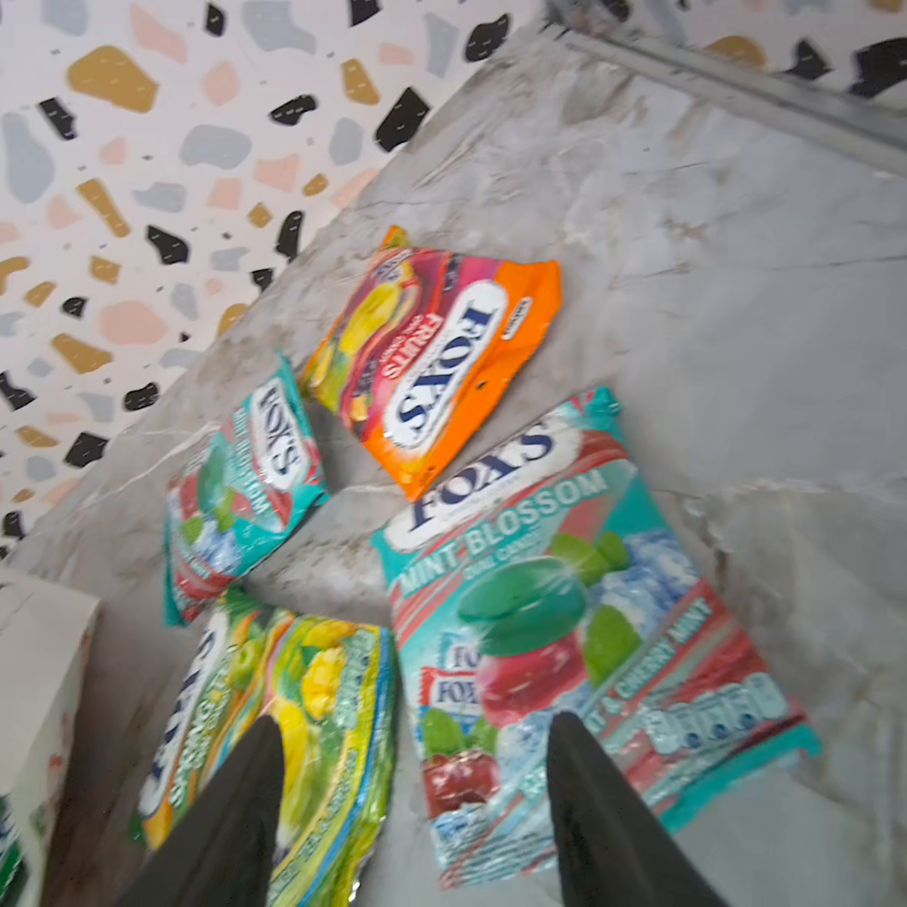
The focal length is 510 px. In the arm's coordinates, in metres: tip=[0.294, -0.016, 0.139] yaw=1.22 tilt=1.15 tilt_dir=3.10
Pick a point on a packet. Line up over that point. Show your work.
Packet: pixel (554, 606)
Where the gripper would land: (612, 772)
Gap right in the picture ≈ -0.002 m
Gap up in the picture ≈ 0.049 m
Picture right, in the arm's axes = (cos(yaw), sin(yaw)) = (cos(1.22), sin(1.22)) = (0.344, 0.939)
Picture up, in the arm's axes = (-sin(yaw), cos(yaw)) = (-0.939, 0.344)
Move = gap right × picture right + gap up × picture up = -0.002 × (0.344, 0.939) + 0.049 × (-0.939, 0.344) = (-0.047, 0.015) m
New position = tip + move = (0.294, -0.016) + (-0.047, 0.015) = (0.247, -0.001) m
Distance to move = √((-0.047)² + 0.015²) = 0.049 m
Lined up before moving (within 0.02 m)? 0.049 ≥ 0.02, so no
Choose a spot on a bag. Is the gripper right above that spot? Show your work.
Bag: pixel (246, 489)
Where the gripper would land: (612, 772)
Gap right in the picture ≈ -0.188 m
Gap up in the picture ≈ 0.154 m
Picture right, in the arm's axes = (cos(yaw), sin(yaw)) = (cos(1.22), sin(1.22)) = (0.344, 0.939)
Picture up, in the arm's axes = (-sin(yaw), cos(yaw)) = (-0.939, 0.344)
Move = gap right × picture right + gap up × picture up = -0.188 × (0.344, 0.939) + 0.154 × (-0.939, 0.344) = (-0.209, -0.124) m
New position = tip + move = (0.294, -0.016) + (-0.209, -0.124) = (0.085, -0.140) m
Distance to move = √((-0.209)² + (-0.124)²) = 0.243 m
Lined up (within 0.02 m)? 0.243 ≥ 0.02, so no
